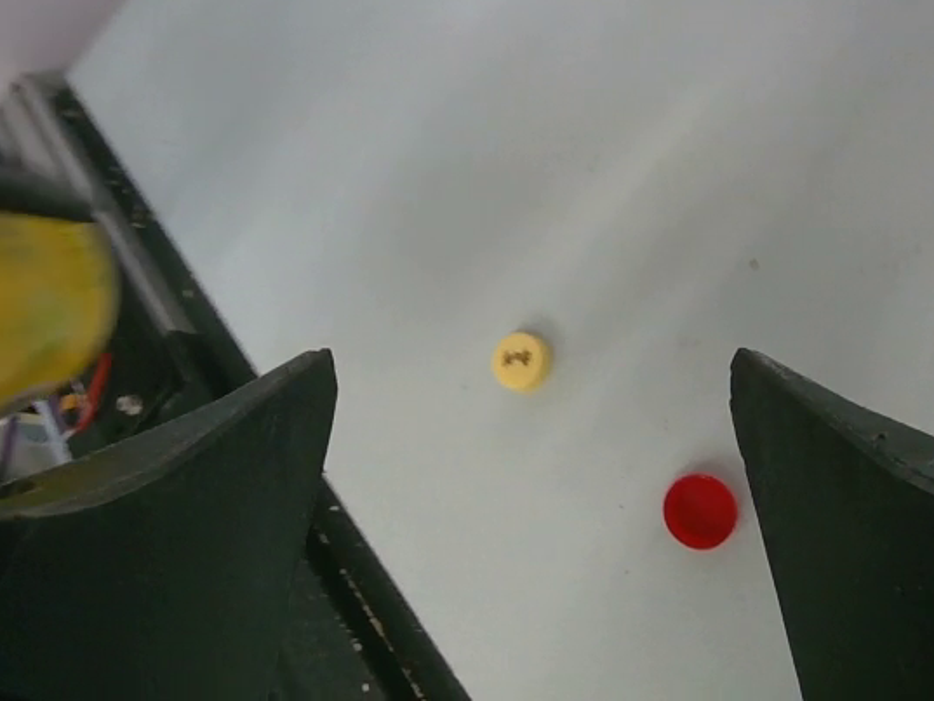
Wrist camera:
Question: gripper aperture needed for the yellow cap at (x=522, y=357)? Answer in centimeters. Number only.
Answer: 3.1

Question: Looking at the red cap at (x=700, y=508), how wide is it? Answer in centimeters. Number only.
Answer: 3.2

Question: Who is nearer to the camera, the yellow cap at (x=522, y=357) or the red cap at (x=700, y=508)?
Answer: red cap

